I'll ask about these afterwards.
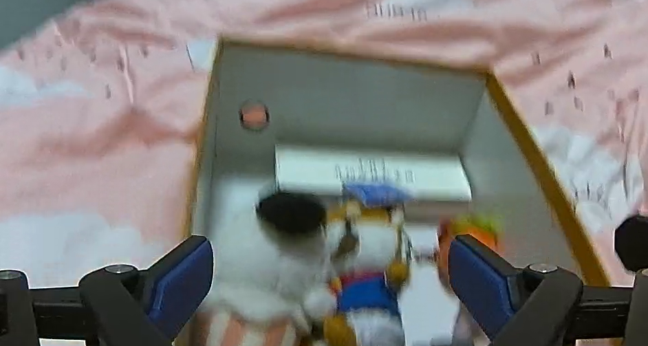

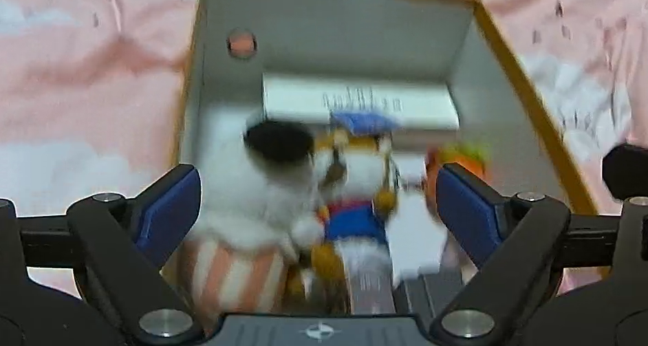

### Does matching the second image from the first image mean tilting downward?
yes

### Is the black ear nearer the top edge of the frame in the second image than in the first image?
yes

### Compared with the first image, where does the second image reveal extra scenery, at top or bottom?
bottom

